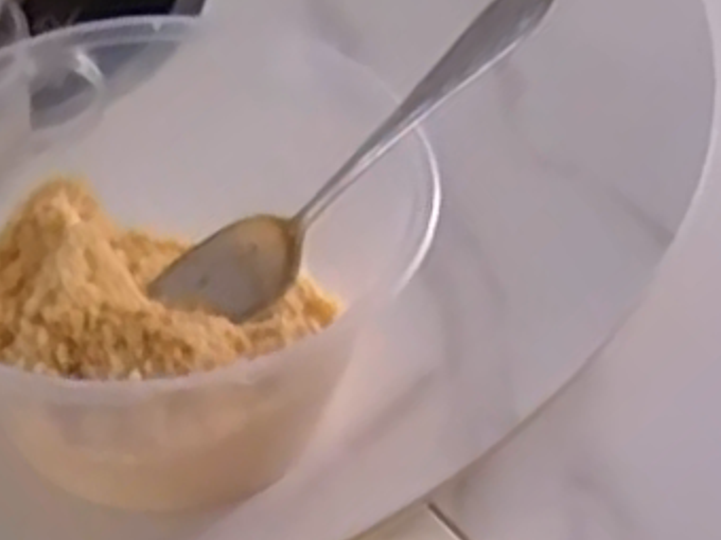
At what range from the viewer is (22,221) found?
0.430m

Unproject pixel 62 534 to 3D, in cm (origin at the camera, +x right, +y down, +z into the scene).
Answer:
(-9.4, 8.4, 39.4)

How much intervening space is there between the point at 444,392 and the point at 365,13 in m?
0.237

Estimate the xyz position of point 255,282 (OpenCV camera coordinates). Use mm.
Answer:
(-36, 4, 438)

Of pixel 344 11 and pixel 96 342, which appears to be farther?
pixel 344 11

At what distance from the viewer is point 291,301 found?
44.4 centimetres

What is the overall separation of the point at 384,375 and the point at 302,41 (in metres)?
0.220

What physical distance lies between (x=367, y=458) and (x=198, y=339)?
0.226 feet

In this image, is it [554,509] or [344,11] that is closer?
[554,509]

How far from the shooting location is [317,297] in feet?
1.461

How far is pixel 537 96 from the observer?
0.563m

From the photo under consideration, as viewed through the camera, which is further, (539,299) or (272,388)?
(539,299)

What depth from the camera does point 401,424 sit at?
42.2cm

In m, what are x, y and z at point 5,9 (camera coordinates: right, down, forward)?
(-0.133, -0.098, 0.465)

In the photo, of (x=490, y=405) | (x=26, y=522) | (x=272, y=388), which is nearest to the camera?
(x=272, y=388)

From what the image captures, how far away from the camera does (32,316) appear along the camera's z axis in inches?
15.30

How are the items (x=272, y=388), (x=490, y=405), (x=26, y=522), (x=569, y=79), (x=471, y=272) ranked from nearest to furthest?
(x=272, y=388), (x=26, y=522), (x=490, y=405), (x=471, y=272), (x=569, y=79)

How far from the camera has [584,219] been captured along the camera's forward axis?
0.507m

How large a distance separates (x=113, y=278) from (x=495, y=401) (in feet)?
0.450

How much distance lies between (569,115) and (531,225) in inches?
2.73

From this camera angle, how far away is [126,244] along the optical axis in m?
0.462

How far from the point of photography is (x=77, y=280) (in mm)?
395

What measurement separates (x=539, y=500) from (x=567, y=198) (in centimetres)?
13.3
